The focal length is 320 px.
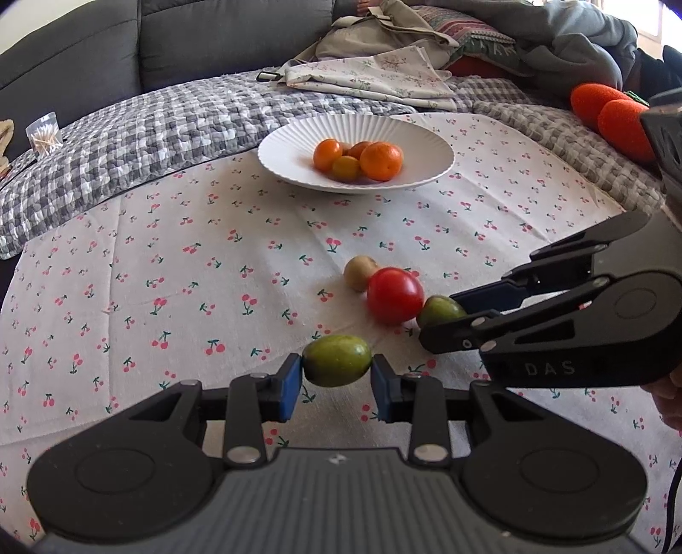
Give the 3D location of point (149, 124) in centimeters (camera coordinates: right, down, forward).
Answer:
(-27.5, -23.8, 36.2)

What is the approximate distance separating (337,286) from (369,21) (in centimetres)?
80.5

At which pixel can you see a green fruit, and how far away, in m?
(337, 360), 0.138 m

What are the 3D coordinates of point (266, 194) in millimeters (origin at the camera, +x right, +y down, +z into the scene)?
(-73, -96, 318)

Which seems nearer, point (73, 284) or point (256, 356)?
point (256, 356)

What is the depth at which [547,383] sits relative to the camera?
0.317ft

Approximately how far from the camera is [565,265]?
0.460 ft

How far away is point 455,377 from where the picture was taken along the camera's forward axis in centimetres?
18.0

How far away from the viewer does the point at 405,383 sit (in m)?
0.103

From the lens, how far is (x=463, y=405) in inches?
3.55

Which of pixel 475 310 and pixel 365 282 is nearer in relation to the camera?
pixel 475 310

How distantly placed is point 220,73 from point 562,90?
88.6cm

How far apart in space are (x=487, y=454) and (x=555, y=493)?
0.019m

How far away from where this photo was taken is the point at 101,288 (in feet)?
0.771

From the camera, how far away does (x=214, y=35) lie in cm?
60.9

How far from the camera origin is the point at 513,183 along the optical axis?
0.344 meters

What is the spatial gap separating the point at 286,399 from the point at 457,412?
5.7cm

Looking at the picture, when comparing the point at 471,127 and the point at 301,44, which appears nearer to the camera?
the point at 471,127
